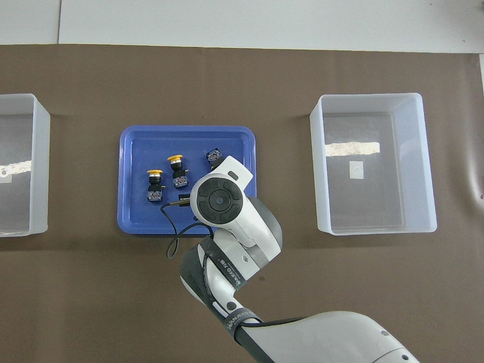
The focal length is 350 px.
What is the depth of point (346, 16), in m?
0.95
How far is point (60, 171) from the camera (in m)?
0.88
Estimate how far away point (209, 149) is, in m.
0.88
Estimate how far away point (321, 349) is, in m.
0.39
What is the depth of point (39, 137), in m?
0.81
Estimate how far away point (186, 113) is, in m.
0.90
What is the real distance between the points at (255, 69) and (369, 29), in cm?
33.5
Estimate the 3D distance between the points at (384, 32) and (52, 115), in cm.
91.7
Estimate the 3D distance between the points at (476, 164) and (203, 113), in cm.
71.7
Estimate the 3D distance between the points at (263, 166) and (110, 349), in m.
0.58
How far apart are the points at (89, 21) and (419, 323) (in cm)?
114.9
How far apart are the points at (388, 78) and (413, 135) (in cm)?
18.0
